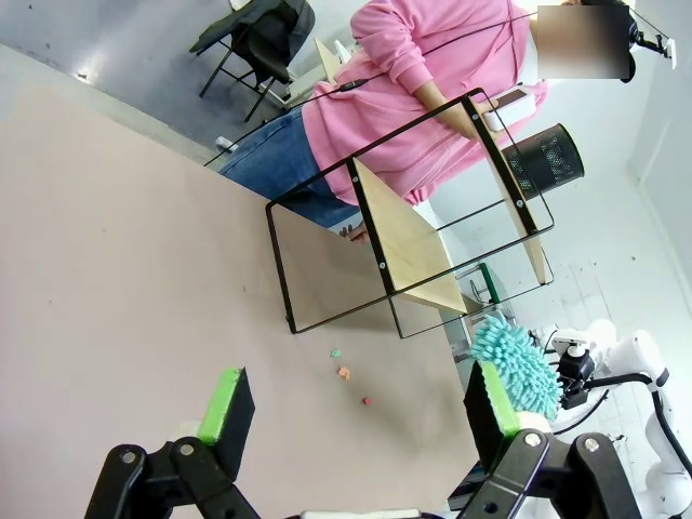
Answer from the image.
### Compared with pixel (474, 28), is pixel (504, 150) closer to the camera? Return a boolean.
True

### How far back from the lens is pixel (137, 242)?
The photo places pixel (137, 242) at a depth of 348 millimetres.

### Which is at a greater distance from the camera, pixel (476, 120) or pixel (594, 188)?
Comparing how far pixel (476, 120) and pixel (594, 188) are from the camera, the farther is pixel (594, 188).

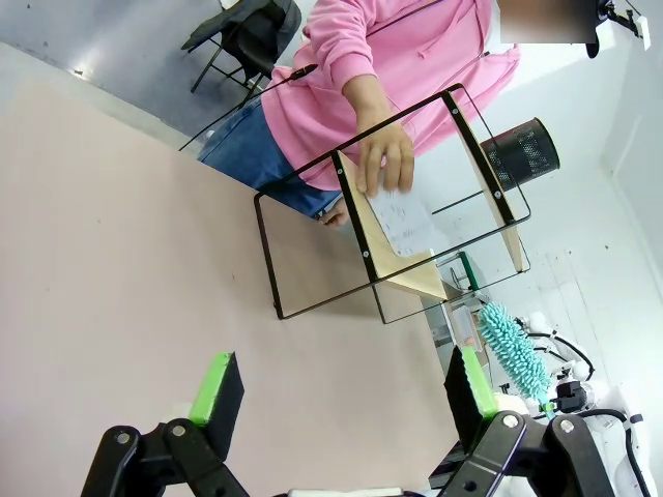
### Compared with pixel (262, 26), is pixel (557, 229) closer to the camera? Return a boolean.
False

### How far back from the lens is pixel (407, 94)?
The photo places pixel (407, 94) at a depth of 641 millimetres.

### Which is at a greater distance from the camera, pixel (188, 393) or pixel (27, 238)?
Comparing how far pixel (188, 393) and pixel (27, 238) are from the camera, the farther is pixel (188, 393).

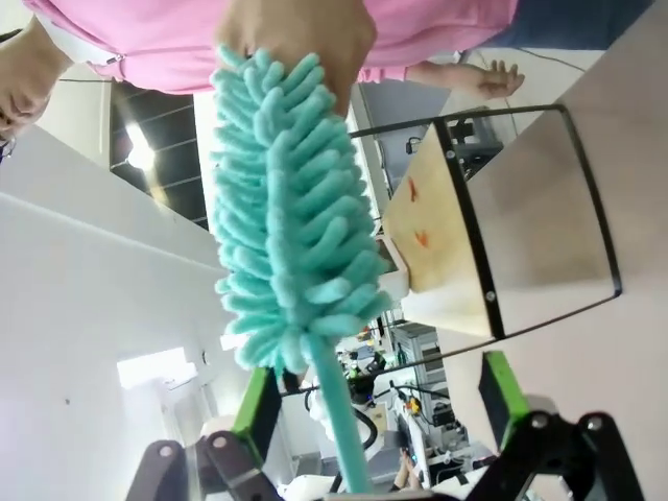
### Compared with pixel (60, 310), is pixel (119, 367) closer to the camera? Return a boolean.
False

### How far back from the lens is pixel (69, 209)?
The photo places pixel (69, 209) at a depth of 1972 millimetres.

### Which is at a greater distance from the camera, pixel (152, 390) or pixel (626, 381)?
Comparing how far pixel (152, 390) and pixel (626, 381) are from the camera, the farther is pixel (152, 390).

